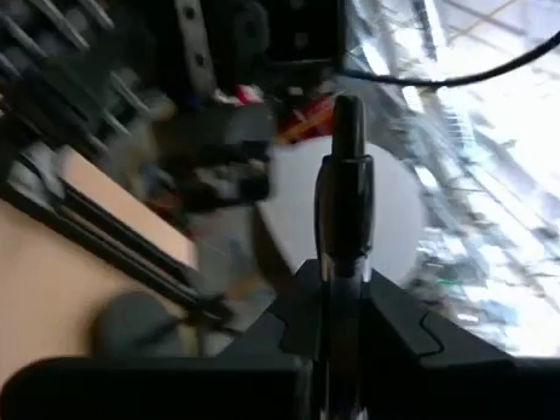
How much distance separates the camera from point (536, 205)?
12.710 feet

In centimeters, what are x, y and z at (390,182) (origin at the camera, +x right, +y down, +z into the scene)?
(11.0, -2.8, 38.7)

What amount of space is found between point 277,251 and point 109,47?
29.2cm

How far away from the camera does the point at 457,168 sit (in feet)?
14.839

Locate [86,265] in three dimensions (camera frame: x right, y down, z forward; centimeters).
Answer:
(-24.7, 7.1, 50.7)

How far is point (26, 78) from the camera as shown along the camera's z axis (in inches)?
15.44

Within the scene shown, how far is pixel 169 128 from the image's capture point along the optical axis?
0.612 ft

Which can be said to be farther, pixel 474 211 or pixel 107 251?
pixel 474 211

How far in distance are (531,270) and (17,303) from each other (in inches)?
182.19

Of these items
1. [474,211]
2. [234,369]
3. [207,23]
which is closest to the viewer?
[234,369]

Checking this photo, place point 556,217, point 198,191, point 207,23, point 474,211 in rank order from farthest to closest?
point 474,211 → point 556,217 → point 198,191 → point 207,23

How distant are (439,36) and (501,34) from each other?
2.508 feet

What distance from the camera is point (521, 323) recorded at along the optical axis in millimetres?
4029

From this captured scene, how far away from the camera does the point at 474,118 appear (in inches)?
170.48

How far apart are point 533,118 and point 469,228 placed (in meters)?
1.381

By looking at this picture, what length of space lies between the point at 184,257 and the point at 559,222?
13.532ft

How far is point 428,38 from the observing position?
4115 mm

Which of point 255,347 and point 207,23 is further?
point 207,23

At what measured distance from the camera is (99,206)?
0.564 m

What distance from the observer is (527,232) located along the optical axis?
12.934ft

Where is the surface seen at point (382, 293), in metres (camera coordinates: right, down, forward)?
(0.022, 0.018, 0.081)

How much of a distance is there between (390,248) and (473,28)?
418.0 cm

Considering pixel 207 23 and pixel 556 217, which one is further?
pixel 556 217
